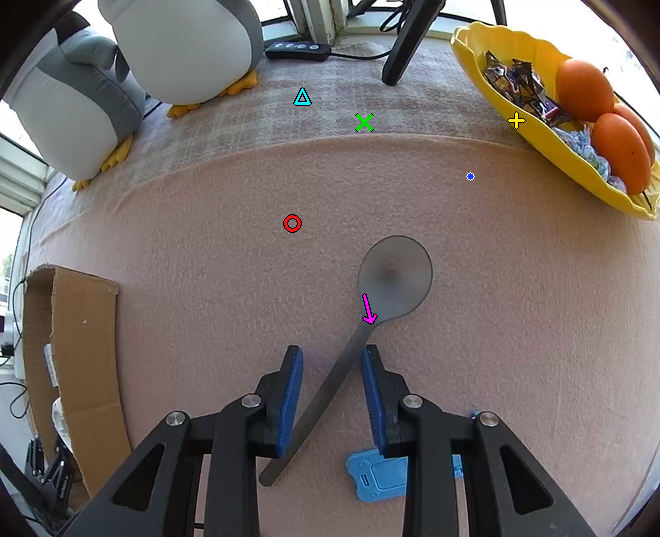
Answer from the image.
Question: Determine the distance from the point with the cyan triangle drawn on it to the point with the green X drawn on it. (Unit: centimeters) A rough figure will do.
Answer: 6

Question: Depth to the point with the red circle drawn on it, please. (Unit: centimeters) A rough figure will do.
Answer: 14

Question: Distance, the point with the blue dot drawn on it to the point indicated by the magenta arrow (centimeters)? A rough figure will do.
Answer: 11

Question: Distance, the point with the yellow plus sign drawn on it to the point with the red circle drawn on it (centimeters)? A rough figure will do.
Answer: 15

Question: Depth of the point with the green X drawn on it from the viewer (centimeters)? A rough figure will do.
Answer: 15

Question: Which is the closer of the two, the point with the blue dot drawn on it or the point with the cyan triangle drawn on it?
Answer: point with the blue dot drawn on it

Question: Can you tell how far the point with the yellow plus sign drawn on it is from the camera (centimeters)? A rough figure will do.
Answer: 10

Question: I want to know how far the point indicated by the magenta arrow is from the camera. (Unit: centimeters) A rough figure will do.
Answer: 13

